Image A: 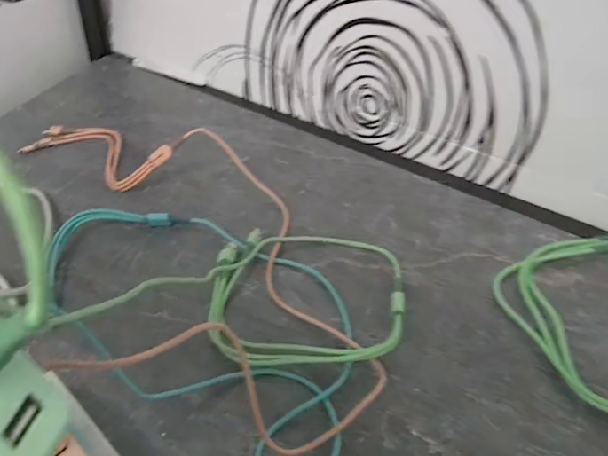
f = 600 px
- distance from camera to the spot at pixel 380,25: 63.7cm.
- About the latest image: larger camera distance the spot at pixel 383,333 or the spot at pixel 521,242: The spot at pixel 521,242.
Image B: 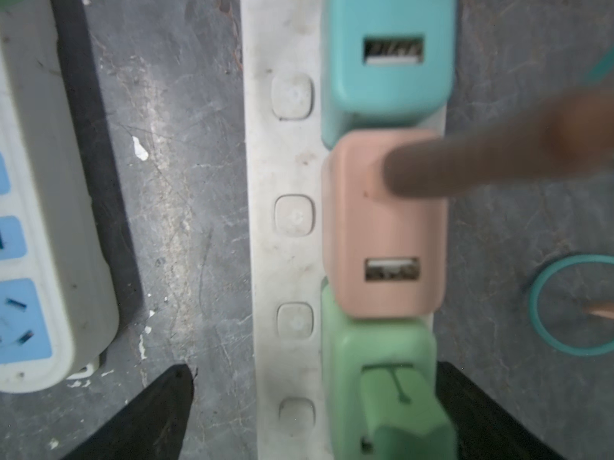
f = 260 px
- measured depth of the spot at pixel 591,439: 15.2cm.
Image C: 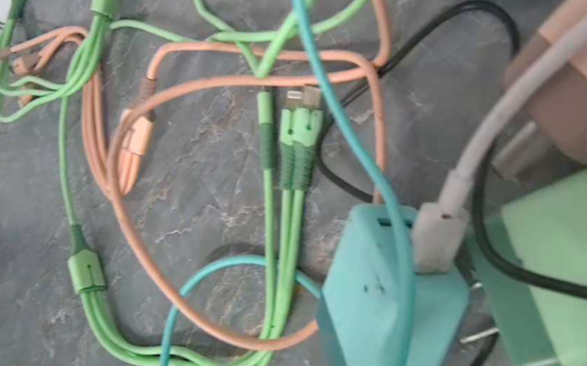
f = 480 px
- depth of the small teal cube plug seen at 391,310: 11.9cm.
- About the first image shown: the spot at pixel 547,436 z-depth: 42.9cm.
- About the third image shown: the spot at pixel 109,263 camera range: 30.5cm.
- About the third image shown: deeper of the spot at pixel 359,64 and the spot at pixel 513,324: The spot at pixel 359,64.
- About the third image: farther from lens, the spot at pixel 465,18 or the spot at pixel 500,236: The spot at pixel 465,18.
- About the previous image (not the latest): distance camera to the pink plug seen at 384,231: 5.7cm.
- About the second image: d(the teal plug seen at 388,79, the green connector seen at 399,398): 6.1cm.
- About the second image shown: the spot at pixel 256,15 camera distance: 9.2cm.
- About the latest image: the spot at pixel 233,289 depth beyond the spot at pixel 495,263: 12.4cm.
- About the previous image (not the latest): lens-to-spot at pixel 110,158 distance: 12.8cm.
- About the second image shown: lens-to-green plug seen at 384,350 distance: 6.1cm.
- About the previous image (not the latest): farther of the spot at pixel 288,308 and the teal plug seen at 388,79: The spot at pixel 288,308.
